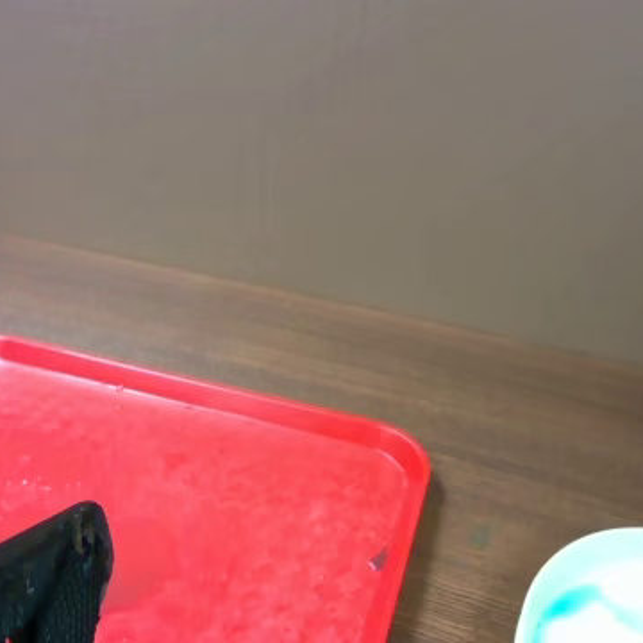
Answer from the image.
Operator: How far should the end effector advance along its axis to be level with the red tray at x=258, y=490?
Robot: Estimated 0.217 meters.
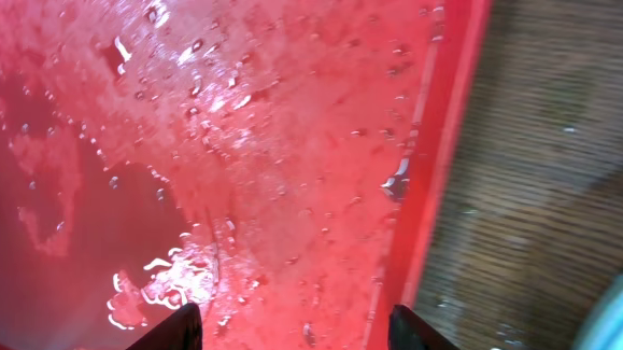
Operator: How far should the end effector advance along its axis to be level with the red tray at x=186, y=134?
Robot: Estimated 0.100 meters.
